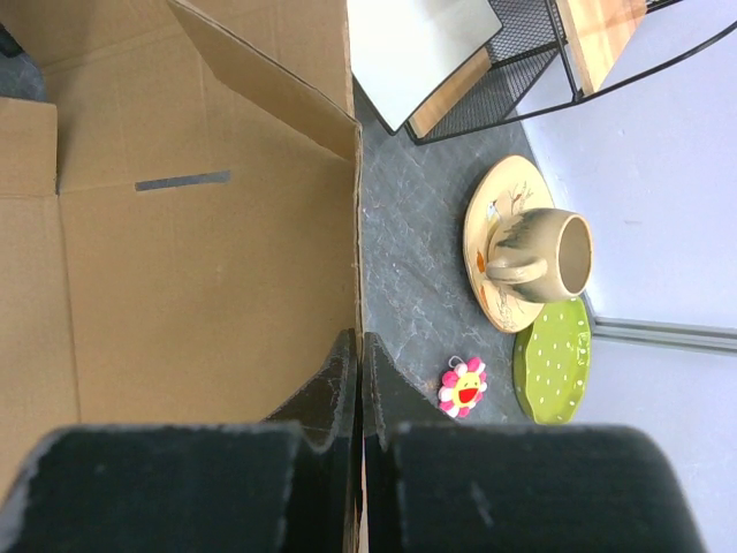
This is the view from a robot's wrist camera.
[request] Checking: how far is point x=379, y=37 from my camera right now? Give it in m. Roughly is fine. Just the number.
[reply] 0.36
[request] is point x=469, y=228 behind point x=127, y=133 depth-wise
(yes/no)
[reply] Yes
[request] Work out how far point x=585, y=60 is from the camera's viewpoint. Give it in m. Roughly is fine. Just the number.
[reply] 0.30
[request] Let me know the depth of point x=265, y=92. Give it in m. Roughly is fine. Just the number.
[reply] 0.17
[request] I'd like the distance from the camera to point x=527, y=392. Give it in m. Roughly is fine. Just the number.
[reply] 0.57
